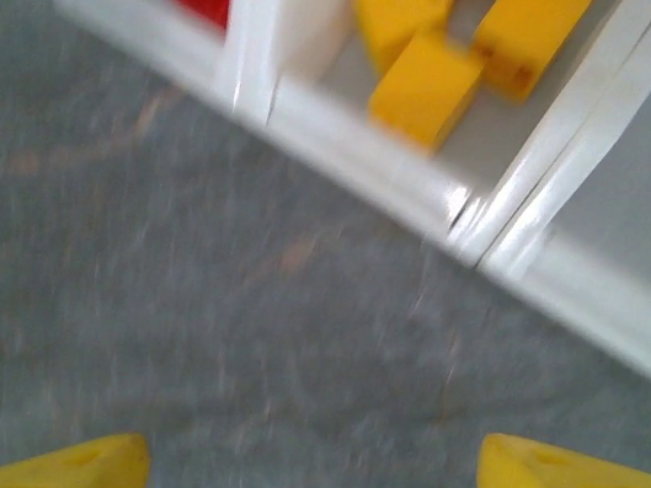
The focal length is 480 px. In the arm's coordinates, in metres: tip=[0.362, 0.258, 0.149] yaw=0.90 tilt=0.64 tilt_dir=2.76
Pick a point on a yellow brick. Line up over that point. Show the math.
Yellow brick: pixel (423, 95)
Spot straight below the gripper: (373, 397)
Error right in the image ≈ 0.027 m
Error up in the image ≈ 0.124 m
Image right, in the arm's axes = (cos(yaw), sin(yaw)) = (cos(0.90), sin(0.90)) = (0.622, 0.783)
Image up, in the arm's axes = (-sin(yaw), cos(yaw)) = (-0.783, 0.622)
Move = error right × image right + error up × image up = 0.027 × (0.622, 0.783) + 0.124 × (-0.783, 0.622) = (-0.080, 0.098) m
Goal = tip + move = (0.362, 0.258) + (-0.080, 0.098) = (0.282, 0.356) m
Distance to move = √((-0.080)² + 0.098²) = 0.127 m
Lined up already (within 0.02 m)? 0.127 ≥ 0.02, so no
